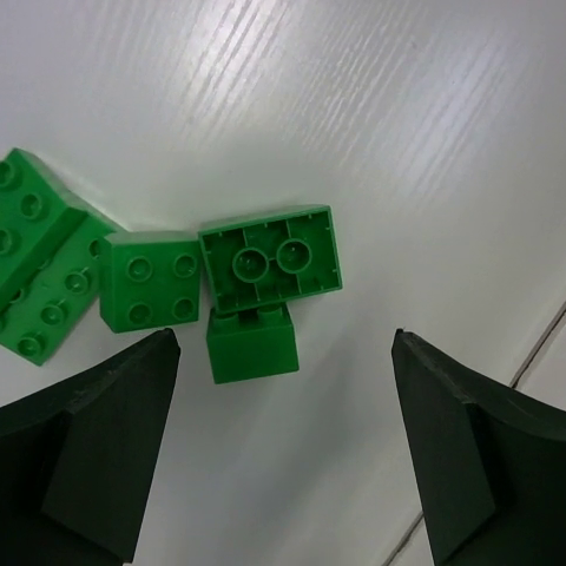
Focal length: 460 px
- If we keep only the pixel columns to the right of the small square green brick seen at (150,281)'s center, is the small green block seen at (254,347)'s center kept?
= yes
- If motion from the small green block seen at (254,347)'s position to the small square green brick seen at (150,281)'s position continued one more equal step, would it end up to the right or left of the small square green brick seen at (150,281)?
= left
